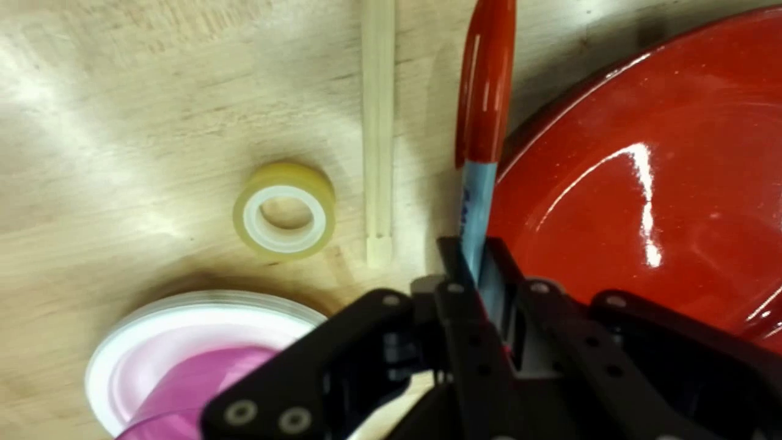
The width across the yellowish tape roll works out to 0.045 meters.
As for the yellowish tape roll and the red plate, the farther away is the red plate.
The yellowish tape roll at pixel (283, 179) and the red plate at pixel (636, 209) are 0.172 meters apart.
